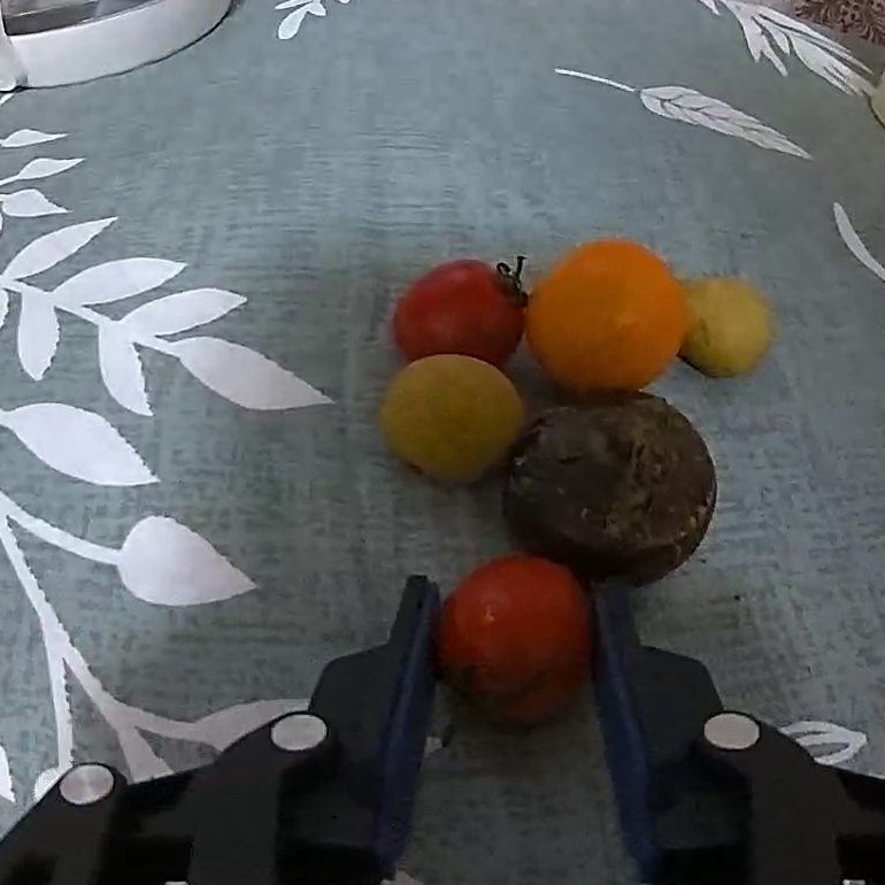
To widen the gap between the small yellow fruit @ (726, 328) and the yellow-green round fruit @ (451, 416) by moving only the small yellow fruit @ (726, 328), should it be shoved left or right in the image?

right

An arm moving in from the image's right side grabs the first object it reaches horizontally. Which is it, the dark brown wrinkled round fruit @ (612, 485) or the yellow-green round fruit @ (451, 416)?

the dark brown wrinkled round fruit

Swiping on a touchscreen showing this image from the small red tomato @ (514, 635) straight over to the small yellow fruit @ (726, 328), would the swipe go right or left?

right

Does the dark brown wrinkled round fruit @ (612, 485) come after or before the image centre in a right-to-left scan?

before

